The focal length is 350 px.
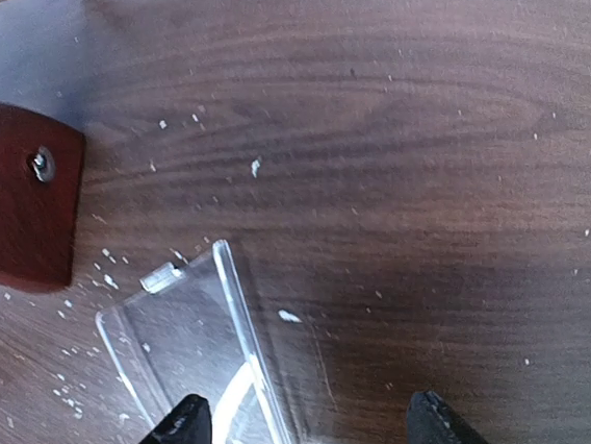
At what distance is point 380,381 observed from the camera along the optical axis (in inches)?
5.04

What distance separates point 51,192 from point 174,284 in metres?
0.097

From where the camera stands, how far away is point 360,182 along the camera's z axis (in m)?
0.146

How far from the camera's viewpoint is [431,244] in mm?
133

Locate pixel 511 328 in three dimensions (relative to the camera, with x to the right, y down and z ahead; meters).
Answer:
(0.085, 0.042, 0.117)

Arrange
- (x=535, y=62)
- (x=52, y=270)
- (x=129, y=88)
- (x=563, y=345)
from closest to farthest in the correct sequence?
(x=563, y=345), (x=535, y=62), (x=52, y=270), (x=129, y=88)

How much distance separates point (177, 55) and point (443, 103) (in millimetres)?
156

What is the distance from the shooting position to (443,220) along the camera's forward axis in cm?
13.4

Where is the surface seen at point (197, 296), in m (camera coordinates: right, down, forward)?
(-0.045, 0.034, 0.157)

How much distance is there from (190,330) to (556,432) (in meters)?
0.170

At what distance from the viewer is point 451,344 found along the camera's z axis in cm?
12.3

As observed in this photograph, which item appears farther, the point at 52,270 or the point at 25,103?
the point at 25,103

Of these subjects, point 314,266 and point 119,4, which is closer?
point 314,266

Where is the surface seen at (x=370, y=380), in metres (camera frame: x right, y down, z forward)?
(0.030, 0.063, 0.129)

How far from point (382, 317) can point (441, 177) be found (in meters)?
0.062

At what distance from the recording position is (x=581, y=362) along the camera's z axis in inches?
4.12

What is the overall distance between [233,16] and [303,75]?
7.1 cm

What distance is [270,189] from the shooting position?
0.157 m

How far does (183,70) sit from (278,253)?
125 mm

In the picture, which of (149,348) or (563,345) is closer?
(563,345)

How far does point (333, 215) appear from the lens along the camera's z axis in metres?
0.147

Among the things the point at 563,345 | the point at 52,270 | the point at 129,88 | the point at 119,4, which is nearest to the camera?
the point at 563,345

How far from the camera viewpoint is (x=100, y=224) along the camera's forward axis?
0.601 feet
